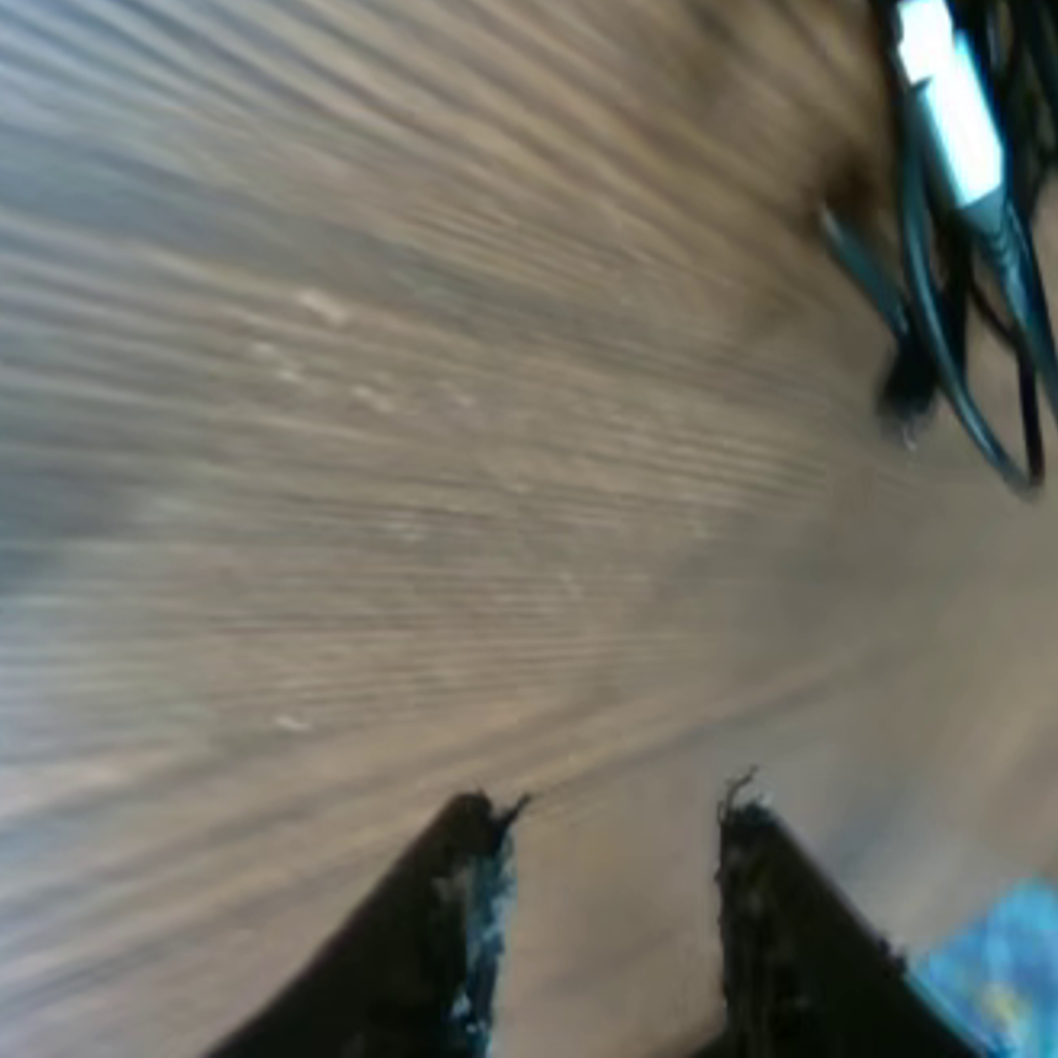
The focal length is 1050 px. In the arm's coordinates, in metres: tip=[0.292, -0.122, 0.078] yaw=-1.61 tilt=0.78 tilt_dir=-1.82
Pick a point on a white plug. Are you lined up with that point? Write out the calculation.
White plug: at (943, 94)
Spot straight below the gripper: (172, 446)
Offset right in the image ≈ 0.142 m
Offset up in the image ≈ 0.031 m
Image right, in the arm's axes = (cos(yaw), sin(yaw)) = (cos(-1.61), sin(-1.61)) = (-0.039, -0.999)
Image up, in the arm's axes = (-sin(yaw), cos(yaw)) = (0.999, -0.039)
Move = offset right × image right + offset up × image up = 0.142 × (-0.039, -0.999) + 0.031 × (0.999, -0.039) = (0.025, -0.143) m
Target = tip + move = (0.292, -0.122) + (0.025, -0.143) = (0.317, -0.265) m
Distance to move = √(0.025² + (-0.143)²) = 0.145 m
Lined up (within 0.02 m)? 0.145 ≥ 0.02, so no
